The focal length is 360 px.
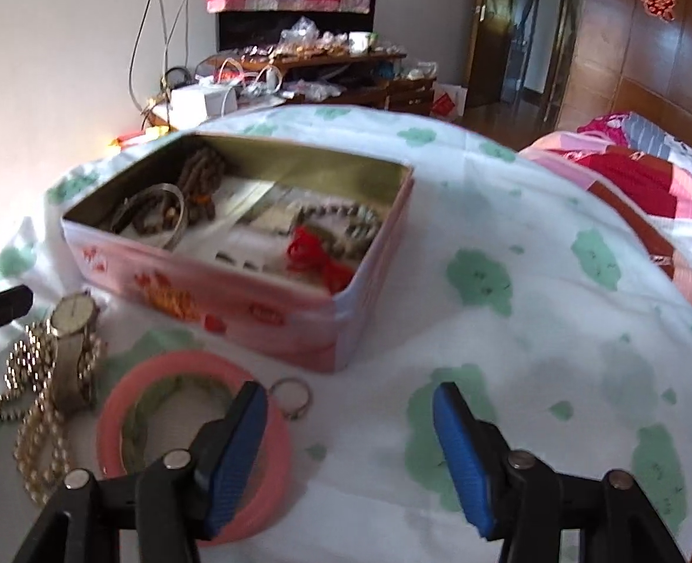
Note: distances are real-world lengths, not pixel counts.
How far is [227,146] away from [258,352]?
0.20m

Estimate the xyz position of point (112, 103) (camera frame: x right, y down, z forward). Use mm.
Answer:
(-937, -728, 1101)

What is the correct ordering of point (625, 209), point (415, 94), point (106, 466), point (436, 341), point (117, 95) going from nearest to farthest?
point (106, 466), point (436, 341), point (625, 209), point (117, 95), point (415, 94)

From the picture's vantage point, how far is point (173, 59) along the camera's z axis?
3.839 ft

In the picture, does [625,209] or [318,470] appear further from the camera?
[625,209]

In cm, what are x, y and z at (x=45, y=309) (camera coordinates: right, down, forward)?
(-19.5, 1.5, 17.3)

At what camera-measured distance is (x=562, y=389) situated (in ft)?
0.52

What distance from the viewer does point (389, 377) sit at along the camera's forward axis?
0.17 m

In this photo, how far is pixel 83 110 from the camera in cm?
102.3

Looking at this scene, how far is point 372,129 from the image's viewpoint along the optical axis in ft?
1.30

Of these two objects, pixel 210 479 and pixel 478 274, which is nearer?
pixel 210 479

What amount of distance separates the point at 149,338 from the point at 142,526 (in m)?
0.14

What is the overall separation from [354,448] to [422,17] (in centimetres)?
268.1

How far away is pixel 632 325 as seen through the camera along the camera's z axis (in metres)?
0.19

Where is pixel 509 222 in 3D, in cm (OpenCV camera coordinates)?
(13.5, -4.9, 27.4)

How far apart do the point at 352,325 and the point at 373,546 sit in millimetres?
92

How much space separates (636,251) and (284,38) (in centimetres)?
155.0

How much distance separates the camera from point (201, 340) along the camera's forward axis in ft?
0.57

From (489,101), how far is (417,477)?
393.5cm

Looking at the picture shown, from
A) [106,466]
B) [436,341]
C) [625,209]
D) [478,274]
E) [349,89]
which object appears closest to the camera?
[106,466]

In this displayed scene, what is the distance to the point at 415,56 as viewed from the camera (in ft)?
7.01

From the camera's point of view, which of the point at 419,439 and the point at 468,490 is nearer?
the point at 468,490

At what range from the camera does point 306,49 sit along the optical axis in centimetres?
123.5
